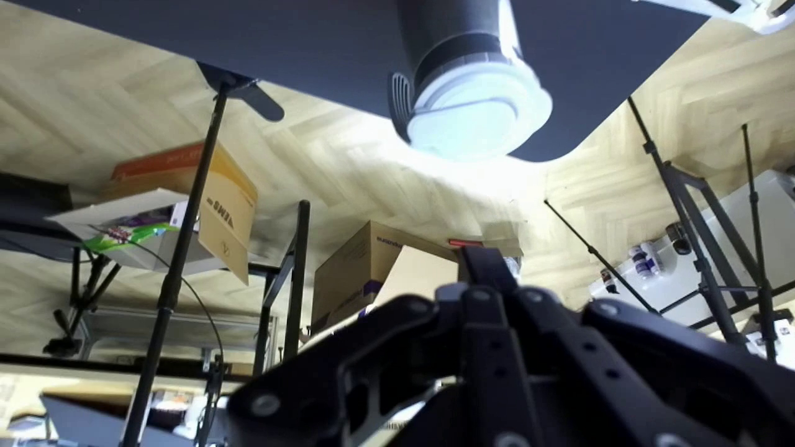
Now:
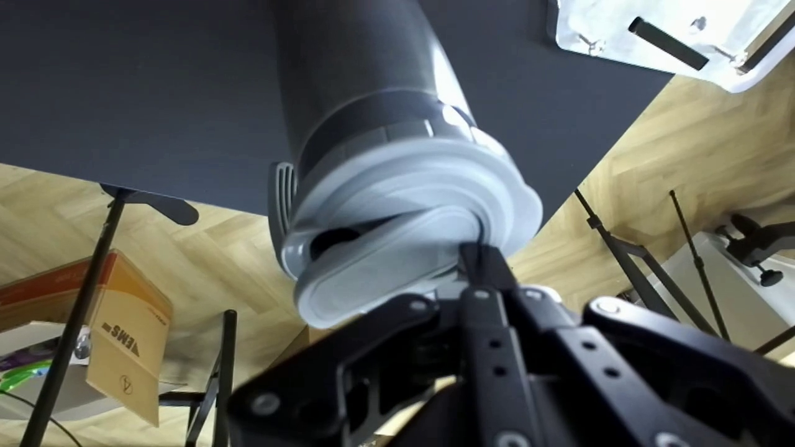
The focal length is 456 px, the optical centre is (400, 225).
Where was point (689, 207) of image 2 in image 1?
[761, 143]
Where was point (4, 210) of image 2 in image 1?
[129, 96]
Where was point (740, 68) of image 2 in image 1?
[773, 12]
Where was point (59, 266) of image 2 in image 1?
[170, 148]
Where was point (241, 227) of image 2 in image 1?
[320, 127]
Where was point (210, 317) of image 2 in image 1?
[287, 205]
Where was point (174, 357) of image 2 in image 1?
[256, 236]
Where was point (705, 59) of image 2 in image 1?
[737, 4]
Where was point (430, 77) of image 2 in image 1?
[496, 23]
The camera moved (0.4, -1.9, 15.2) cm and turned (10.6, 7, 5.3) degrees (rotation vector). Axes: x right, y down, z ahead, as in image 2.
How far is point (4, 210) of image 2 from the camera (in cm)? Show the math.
Match in image 1: (129, 96)
Lens distortion: small
Corrected for the turn = (129, 96) rotated by (-10.6, -7, -5.3) degrees = (50, 206)
Shift in x = 50 - 4 = 46 px
Pixels from centre = 50 - 400 = -350 px
Depth = (focal length × move right - pixels from centre × move ahead) / shift = (456 × 0.4 - (-350) × 15.2) / 46 = (182.4 - (-5320)) / 46 = 5502.4 / 46 = 119.6 cm
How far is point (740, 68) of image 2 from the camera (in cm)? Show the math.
Match in image 1: (773, 12)
Lens distortion: small
Corrected for the turn = (773, 12) rotated by (-10.6, -7, -5.3) degrees = (654, 94)
Shift in x = 654 - 740 = -86 px
Pixels from centre = 654 - 400 = 254 px
Depth = (focal length × move right - pixels from centre × move ahead) / shift = (456 × 0.4 - 254 × 15.2) / (-86) = (182.4 - 3860.8) / (-86) = -3678.4 / (-86) = 42.8 cm
